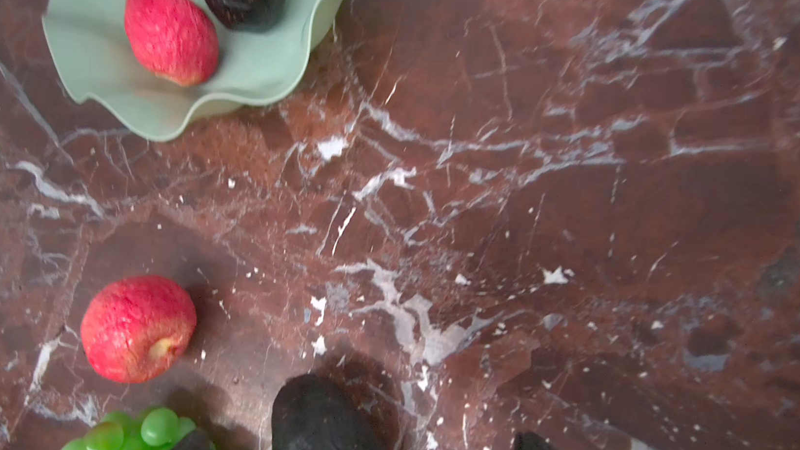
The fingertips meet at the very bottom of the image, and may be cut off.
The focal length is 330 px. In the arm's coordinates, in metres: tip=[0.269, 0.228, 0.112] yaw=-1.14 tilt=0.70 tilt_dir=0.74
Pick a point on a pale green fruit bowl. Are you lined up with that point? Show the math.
Pale green fruit bowl: at (263, 61)
Spot straight below the gripper: (398, 383)
Error right in the picture: about -0.093 m
Error up in the picture: about 0.212 m
Picture right, in the arm's axes = (cos(yaw), sin(yaw)) = (cos(-1.14), sin(-1.14)) = (0.418, -0.909)
Picture up, in the arm's axes = (-sin(yaw), cos(yaw)) = (0.909, 0.418)
Move = error right * picture right + error up * picture up = -0.093 * (0.418, -0.909) + 0.212 * (0.909, 0.418) = (0.154, 0.173) m
Target = tip + move = (0.269, 0.228) + (0.154, 0.173) = (0.423, 0.401) m
Length of the move = sqrt(0.154^2 + 0.173^2) = 0.232 m
Lined up (within 0.02 m)? 0.232 >= 0.02, so no
